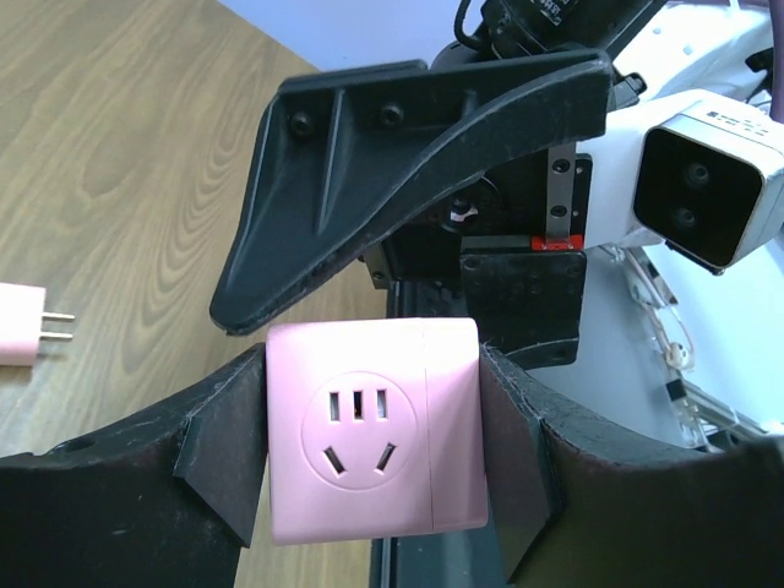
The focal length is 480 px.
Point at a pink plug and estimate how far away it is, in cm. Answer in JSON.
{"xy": [22, 315], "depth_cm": 24.9}
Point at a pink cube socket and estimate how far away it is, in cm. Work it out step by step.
Location: (374, 415)
Endpoints: (368, 321), (380, 536)
Span in the image = √((380 - 368)² + (536 - 321)²) = 215 px
Actual span ≈ 5.6 cm
Depth = focal length × actual span / span in the image = 480 × 5.6 / 215 = 12.5 cm
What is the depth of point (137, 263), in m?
0.334
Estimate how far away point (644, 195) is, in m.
0.178
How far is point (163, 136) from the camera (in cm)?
40.9
